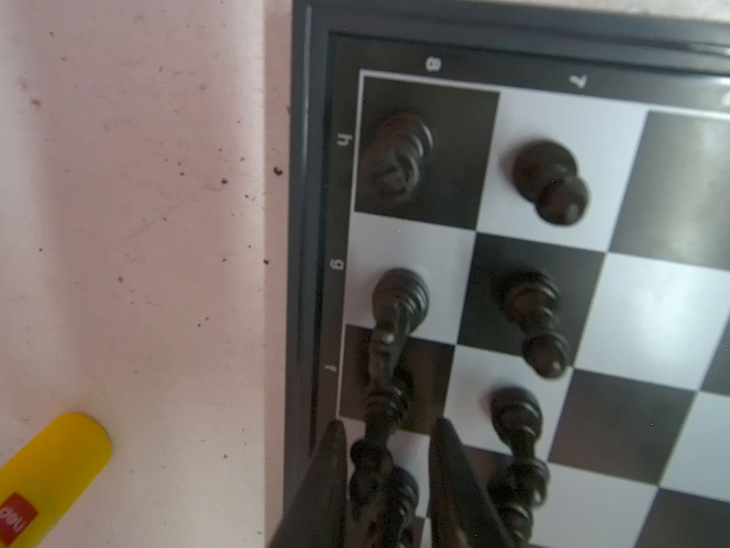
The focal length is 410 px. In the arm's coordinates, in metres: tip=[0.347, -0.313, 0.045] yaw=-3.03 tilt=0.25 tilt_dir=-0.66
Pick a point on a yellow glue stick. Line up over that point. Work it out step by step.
Yellow glue stick: pixel (4, 509)
Going straight down, the gripper lands at: (381, 452)
Offset right in the image ≈ -0.115 m
Offset up in the image ≈ -0.038 m
Image right, in the arm's axes = (cos(yaw), sin(yaw)) = (cos(-3.03), sin(-3.03)) = (-0.994, -0.111)
Image up, in the arm's axes = (-sin(yaw), cos(yaw)) = (0.111, -0.994)
Move = offset right * image right + offset up * image up = -0.115 * (-0.994, -0.111) + (-0.038) * (0.111, -0.994) = (0.110, 0.051) m
Target = tip + move = (0.347, -0.313) + (0.110, 0.051) = (0.457, -0.262) m
Distance to move = sqrt(0.110^2 + 0.051^2) = 0.121 m
Lined up to begin with (within 0.02 m)? 0.121 >= 0.02, so no
